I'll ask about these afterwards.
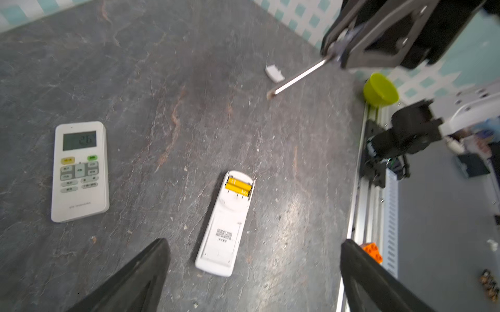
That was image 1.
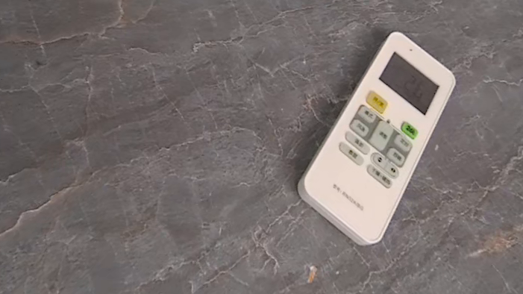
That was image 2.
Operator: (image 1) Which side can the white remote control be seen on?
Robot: Left
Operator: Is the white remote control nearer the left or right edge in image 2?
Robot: Right
